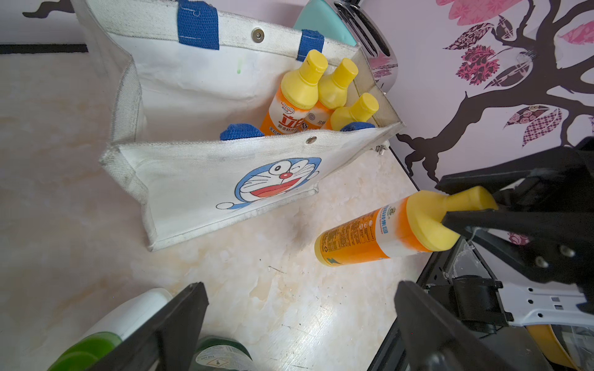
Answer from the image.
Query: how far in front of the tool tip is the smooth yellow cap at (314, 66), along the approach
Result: about 8.3 inches
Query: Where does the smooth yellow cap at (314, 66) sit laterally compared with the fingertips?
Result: 0.7 inches right
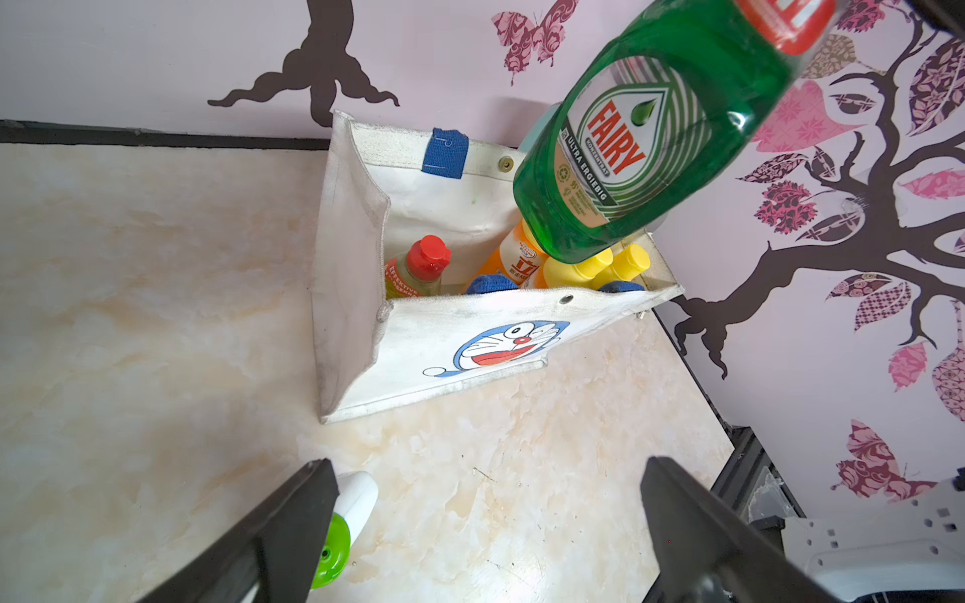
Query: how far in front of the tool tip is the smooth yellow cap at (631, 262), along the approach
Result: about 9.5 inches
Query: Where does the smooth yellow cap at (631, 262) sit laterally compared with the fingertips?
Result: 5.6 inches right
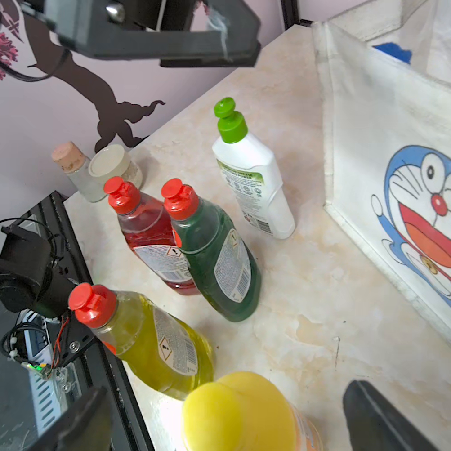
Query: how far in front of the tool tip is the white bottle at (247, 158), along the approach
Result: about 10.7 inches
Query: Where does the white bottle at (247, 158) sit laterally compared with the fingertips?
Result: 0.7 inches right
